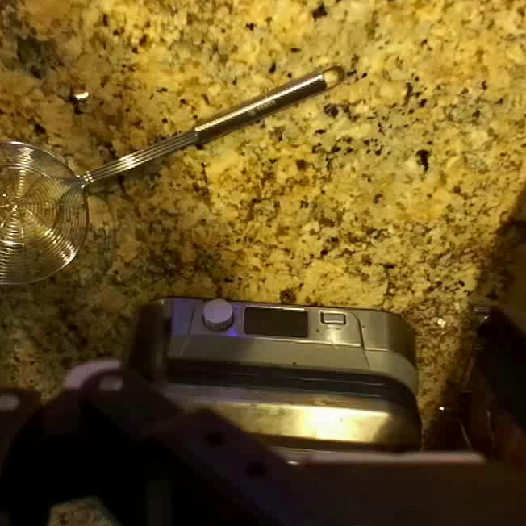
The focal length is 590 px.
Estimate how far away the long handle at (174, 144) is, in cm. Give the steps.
True span ≈ 26.4 cm
Opposite edges: (82, 186), (343, 70)
Span in pixels = √((343 − 82)² + (186 − 70)²) = 286 px
Depth = focal length × true span / span in pixels = 590 × 26.4 / 286 = 54.5 cm
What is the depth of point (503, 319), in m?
0.15
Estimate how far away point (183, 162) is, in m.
0.56
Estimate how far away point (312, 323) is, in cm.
60.0
